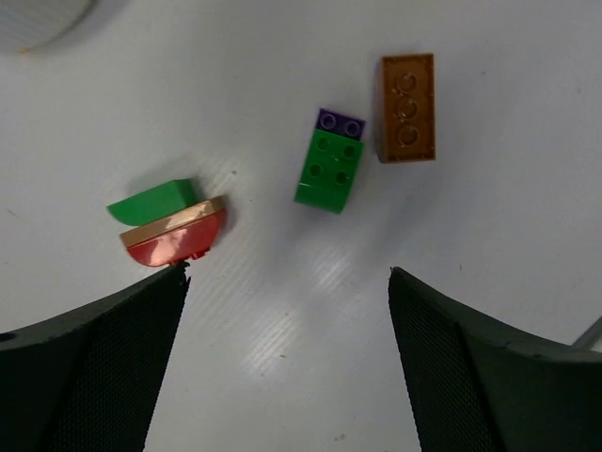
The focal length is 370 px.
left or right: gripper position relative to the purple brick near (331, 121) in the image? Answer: left
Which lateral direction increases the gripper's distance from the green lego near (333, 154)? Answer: left
